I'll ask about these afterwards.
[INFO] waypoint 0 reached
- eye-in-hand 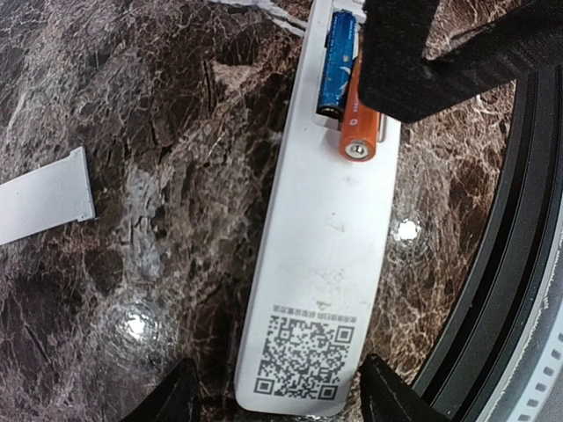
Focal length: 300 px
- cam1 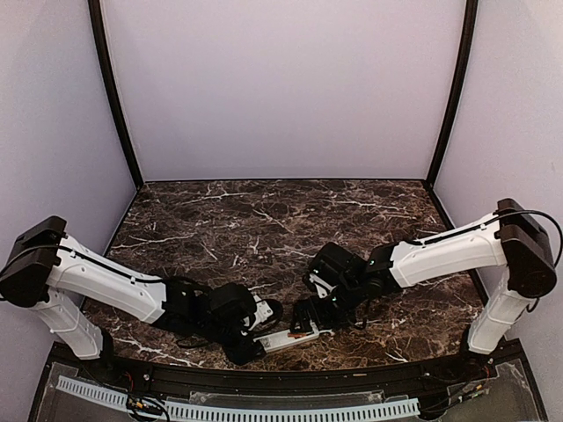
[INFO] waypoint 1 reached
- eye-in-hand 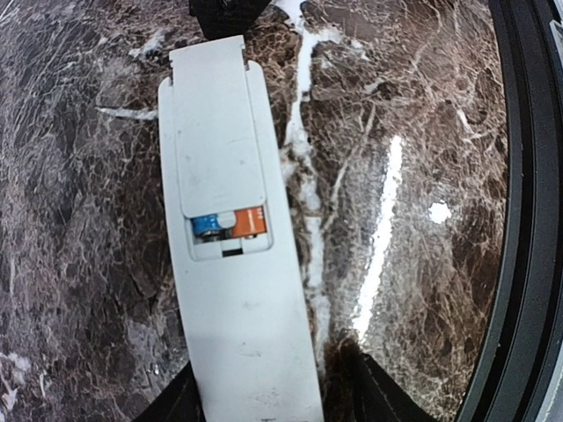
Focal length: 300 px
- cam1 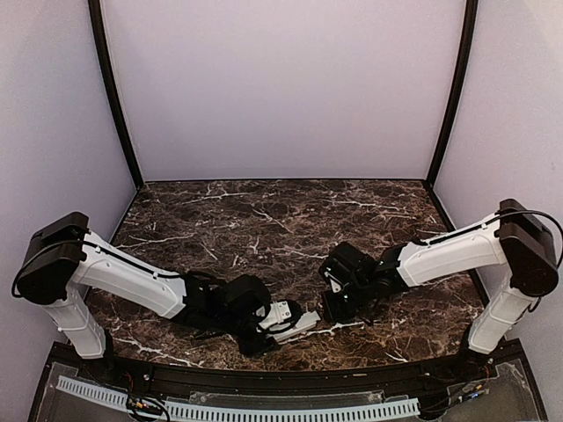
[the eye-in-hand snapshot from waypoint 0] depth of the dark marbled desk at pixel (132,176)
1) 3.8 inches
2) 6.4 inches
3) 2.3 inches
1)

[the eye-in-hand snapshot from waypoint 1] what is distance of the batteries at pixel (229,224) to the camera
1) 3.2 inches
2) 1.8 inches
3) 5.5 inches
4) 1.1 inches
1)

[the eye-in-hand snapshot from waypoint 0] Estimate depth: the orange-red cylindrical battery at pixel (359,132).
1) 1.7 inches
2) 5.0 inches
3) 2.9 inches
3)

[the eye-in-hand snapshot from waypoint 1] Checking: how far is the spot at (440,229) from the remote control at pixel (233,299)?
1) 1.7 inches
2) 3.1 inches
2)

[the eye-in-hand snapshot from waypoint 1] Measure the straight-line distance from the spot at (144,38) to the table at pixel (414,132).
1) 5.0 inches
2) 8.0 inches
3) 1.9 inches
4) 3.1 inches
1)

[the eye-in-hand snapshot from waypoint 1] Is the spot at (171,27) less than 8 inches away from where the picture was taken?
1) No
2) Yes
2)

